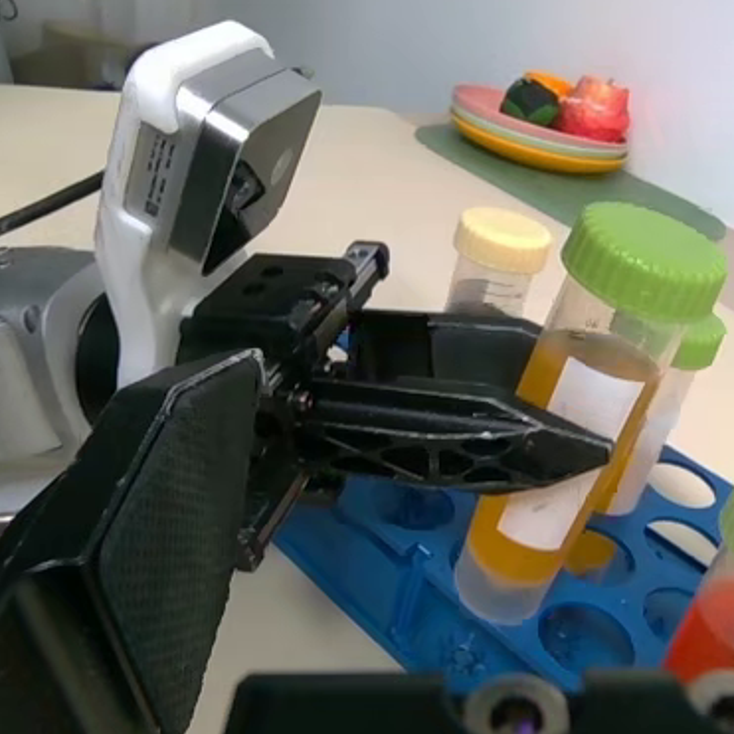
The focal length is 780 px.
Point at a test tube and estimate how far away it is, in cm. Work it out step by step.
Position in the image: (501, 246)
Opposite edges: (457, 258), (542, 268)
Span in the image = sqrt((542 - 457)^2 + (268 - 258)^2) = 86 px
Actual span ≈ 2.9 cm
Depth = focal length * actual span / span in the image = 780 * 2.9 / 86 = 26.3 cm
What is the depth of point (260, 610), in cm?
25.1
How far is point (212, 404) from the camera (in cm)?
8.8
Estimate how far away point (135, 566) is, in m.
0.067
